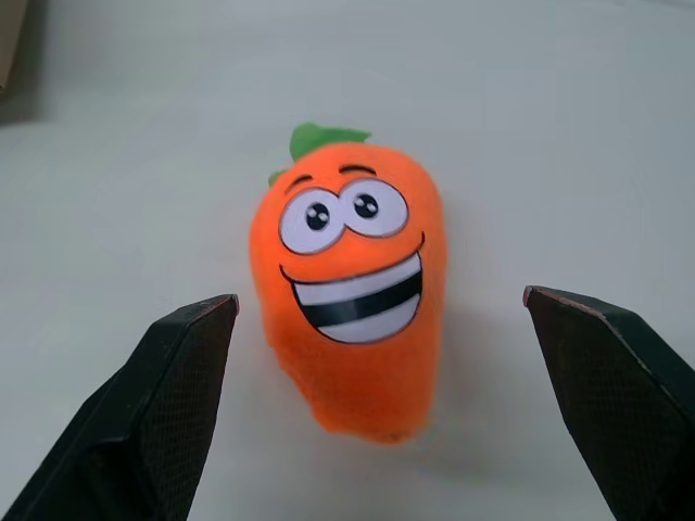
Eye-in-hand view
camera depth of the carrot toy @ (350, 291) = 4.7 in
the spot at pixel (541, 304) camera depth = 3.8 in
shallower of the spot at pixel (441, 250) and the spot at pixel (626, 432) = the spot at pixel (626, 432)
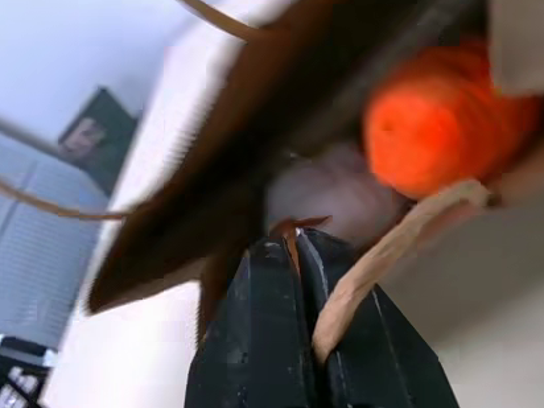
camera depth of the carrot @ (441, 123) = 7.2 in
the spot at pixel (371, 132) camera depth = 8.0 in
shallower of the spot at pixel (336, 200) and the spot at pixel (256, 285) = the spot at pixel (256, 285)
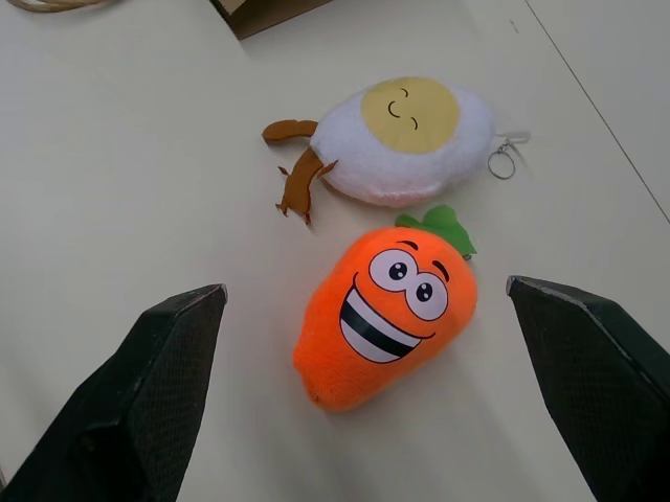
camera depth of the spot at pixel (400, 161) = 7.7 in
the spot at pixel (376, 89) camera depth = 8.0 in
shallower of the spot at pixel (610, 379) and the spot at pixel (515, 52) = the spot at pixel (610, 379)
